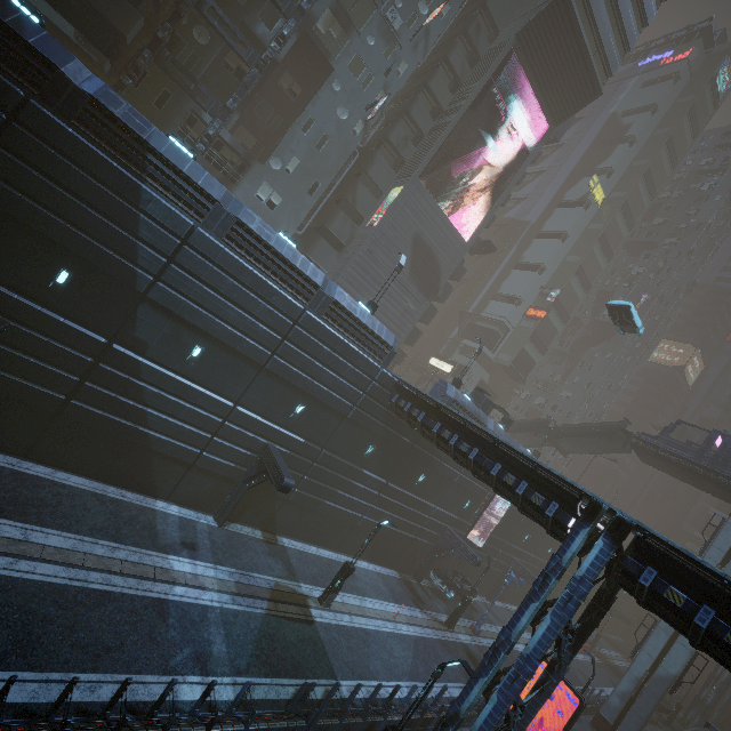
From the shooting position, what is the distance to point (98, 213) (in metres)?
13.8

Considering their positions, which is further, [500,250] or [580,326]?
[580,326]

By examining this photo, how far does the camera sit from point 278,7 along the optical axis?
23.1m

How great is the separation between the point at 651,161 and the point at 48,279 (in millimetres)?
72535

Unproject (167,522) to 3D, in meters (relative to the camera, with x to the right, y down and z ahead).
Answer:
(-9.24, 7.32, 17.05)

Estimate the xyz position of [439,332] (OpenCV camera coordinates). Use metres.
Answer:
(12.52, -5.53, 62.09)

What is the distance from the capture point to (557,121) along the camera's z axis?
36.1m

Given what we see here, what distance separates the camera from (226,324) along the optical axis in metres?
17.0

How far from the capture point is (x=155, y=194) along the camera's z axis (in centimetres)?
1430

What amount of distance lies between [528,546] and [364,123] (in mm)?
42488

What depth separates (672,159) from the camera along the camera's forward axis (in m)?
56.3

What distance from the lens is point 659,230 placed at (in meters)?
64.9

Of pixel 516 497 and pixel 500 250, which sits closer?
pixel 516 497

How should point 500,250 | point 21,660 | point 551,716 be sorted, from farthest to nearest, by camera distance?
1. point 500,250
2. point 551,716
3. point 21,660

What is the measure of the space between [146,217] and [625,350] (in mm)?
71345

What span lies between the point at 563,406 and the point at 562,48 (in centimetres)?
4890

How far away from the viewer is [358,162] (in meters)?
31.7

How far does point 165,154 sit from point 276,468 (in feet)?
46.7

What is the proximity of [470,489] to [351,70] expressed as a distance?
33958mm

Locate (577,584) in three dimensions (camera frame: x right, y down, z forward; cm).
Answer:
(681, 703, 1174)

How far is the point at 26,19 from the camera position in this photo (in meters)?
12.0

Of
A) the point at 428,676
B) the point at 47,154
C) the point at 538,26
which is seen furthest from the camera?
the point at 538,26
